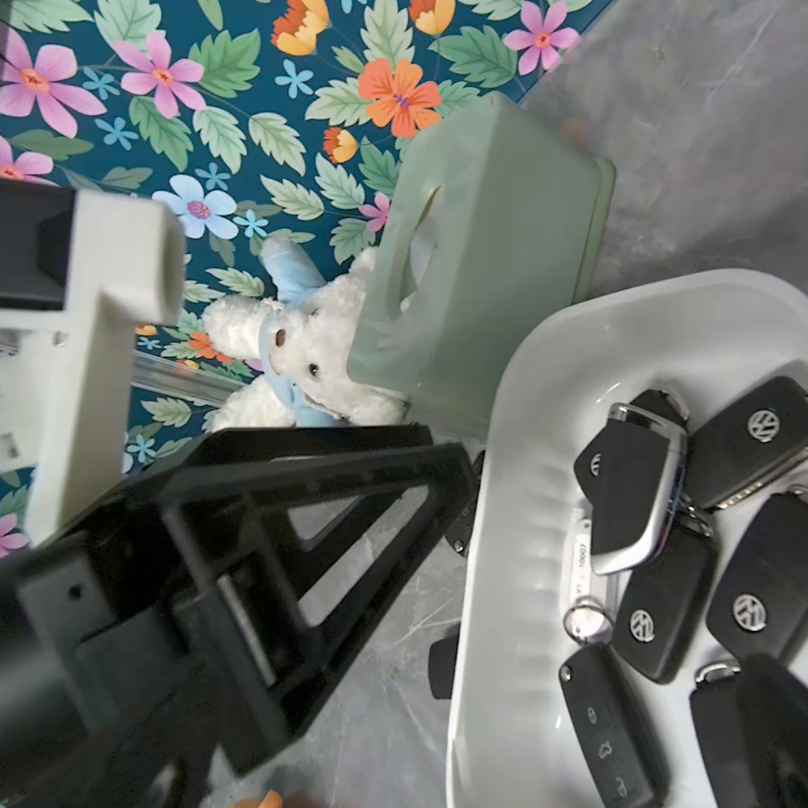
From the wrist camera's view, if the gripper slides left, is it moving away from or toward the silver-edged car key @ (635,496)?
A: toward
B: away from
B
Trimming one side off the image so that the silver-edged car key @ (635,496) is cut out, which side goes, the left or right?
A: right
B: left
A
